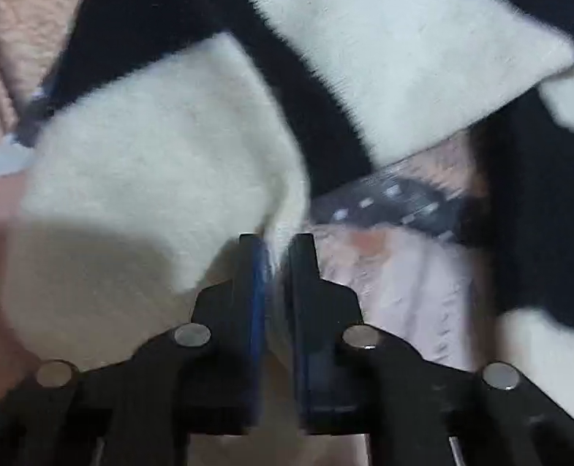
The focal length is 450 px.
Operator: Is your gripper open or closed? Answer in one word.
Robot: Closed
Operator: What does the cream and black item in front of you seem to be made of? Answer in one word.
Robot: Fabric
Operator: Pixel 325,2 closer than pixel 26,226?
Robot: no
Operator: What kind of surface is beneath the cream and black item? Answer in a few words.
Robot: A pinkish patterned surface
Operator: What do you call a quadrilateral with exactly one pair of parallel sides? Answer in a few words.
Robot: A trapezoid (or trapezium)
